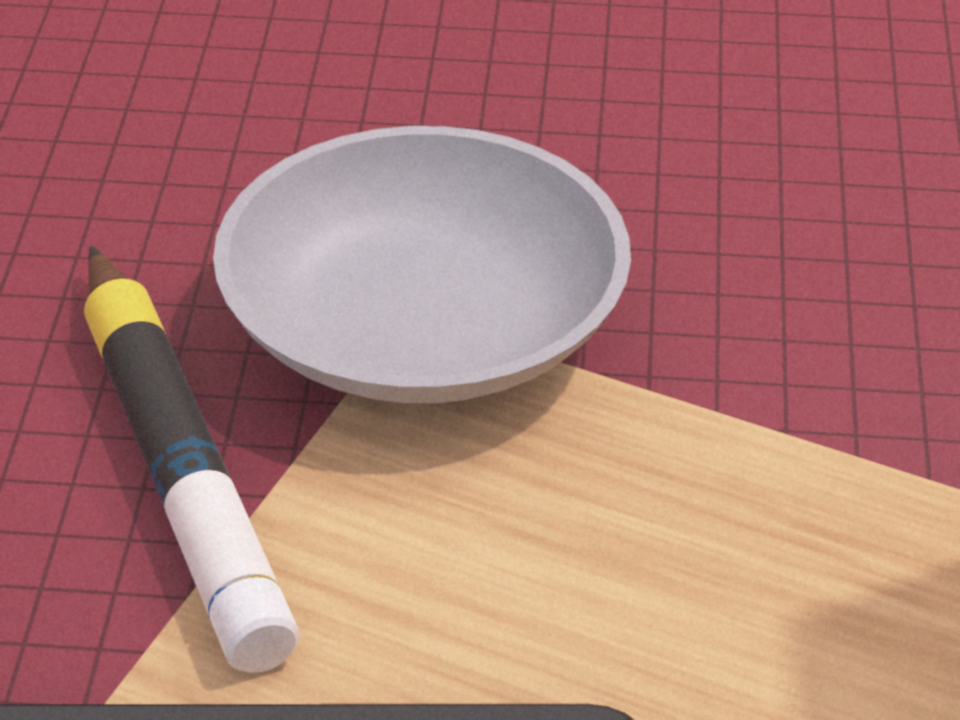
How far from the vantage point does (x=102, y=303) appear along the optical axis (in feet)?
1.535

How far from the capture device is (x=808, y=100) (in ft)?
1.786

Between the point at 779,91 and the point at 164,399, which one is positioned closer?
the point at 164,399

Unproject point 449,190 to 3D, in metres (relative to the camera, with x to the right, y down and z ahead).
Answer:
(-0.006, -0.036, 0.501)

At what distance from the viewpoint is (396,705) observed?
396 millimetres

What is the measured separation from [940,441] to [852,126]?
0.343ft

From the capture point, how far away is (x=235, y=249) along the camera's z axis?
0.473 metres

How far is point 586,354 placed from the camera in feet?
1.564

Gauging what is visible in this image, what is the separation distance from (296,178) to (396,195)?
2.3 centimetres

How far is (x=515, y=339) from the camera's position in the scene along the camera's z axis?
473mm

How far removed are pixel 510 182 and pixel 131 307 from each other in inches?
3.39

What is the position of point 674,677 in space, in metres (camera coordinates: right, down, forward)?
(0.034, 0.055, 0.412)

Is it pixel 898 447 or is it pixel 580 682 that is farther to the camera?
pixel 898 447

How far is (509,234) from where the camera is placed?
1.626ft

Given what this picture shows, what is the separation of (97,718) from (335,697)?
0.136 ft

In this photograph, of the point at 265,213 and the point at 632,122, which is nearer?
the point at 265,213

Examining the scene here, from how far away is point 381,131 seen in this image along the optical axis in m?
0.500
